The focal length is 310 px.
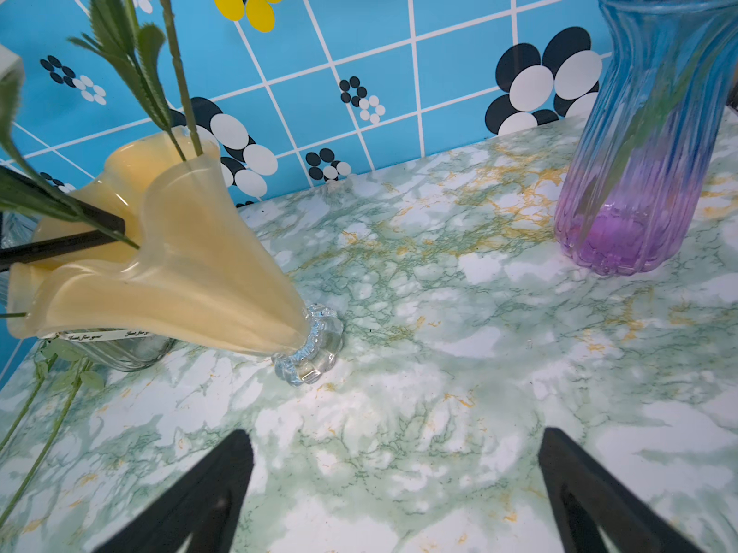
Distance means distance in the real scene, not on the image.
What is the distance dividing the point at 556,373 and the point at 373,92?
0.399 meters

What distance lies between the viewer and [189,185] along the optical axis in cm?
17.9

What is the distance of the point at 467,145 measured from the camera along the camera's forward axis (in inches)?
18.86

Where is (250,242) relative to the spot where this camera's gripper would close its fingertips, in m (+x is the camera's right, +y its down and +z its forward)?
(-0.090, -0.072, 0.129)

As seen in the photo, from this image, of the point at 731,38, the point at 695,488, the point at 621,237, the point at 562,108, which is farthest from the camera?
the point at 562,108

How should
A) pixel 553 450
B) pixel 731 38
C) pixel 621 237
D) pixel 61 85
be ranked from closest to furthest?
pixel 553 450 < pixel 731 38 < pixel 621 237 < pixel 61 85

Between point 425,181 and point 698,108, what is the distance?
1.015 ft

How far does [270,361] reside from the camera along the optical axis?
1.242 feet

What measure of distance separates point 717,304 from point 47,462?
2.433 feet

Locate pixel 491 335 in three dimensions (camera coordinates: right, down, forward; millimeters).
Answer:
(123, 55, 303)

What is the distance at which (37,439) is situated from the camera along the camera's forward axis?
0.443 meters

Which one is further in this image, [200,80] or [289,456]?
[200,80]

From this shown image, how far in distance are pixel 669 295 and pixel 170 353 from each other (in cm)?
58.1

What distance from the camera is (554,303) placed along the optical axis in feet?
0.977

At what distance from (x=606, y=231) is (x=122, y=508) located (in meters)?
0.546

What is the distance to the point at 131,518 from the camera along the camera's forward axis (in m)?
0.334

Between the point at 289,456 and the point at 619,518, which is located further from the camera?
the point at 289,456

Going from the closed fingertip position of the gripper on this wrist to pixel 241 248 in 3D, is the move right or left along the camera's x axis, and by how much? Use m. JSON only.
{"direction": "left", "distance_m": 0.093}

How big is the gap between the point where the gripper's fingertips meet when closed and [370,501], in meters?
0.211

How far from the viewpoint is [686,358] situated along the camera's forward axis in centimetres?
23.6

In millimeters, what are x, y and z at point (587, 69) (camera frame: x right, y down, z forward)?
(291, -258, 390)

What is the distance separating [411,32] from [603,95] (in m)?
0.250

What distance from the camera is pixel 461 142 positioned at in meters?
0.481

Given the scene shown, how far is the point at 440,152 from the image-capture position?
494 mm

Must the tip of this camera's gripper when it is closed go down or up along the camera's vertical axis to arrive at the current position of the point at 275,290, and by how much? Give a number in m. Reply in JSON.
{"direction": "up", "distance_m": 0.039}

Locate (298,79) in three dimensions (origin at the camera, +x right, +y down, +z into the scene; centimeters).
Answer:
(-9.7, -25.7, 43.2)

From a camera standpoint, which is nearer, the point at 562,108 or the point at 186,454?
the point at 186,454
